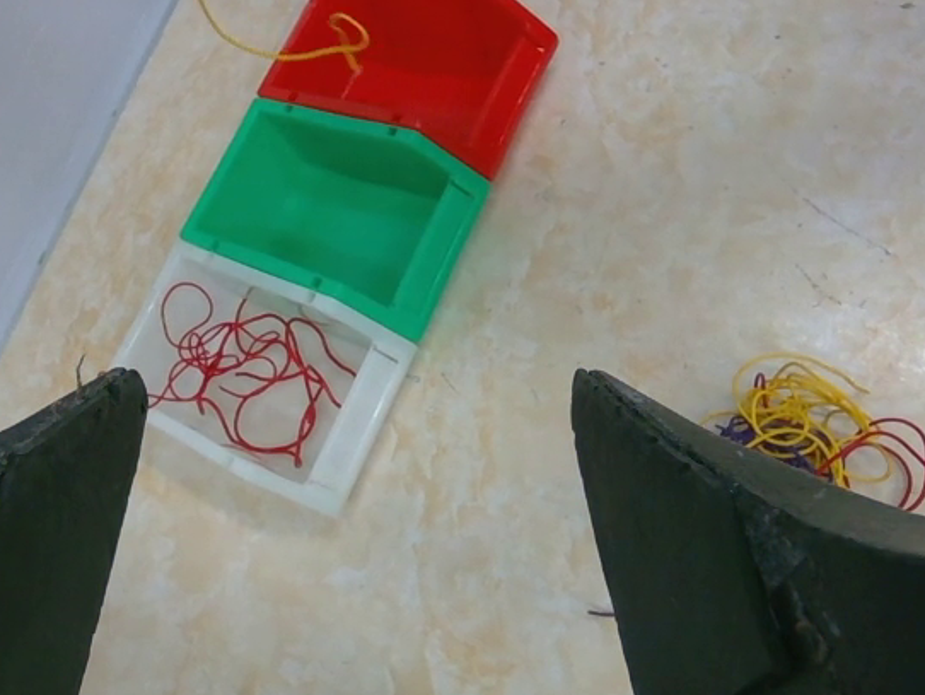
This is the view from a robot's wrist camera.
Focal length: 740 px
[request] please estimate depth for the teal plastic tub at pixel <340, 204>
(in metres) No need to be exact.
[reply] approx. 0.57 metres
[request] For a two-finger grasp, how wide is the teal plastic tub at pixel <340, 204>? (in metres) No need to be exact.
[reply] approx. 0.12 metres
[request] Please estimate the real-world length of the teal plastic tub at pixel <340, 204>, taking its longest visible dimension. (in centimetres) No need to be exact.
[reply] approx. 18 centimetres
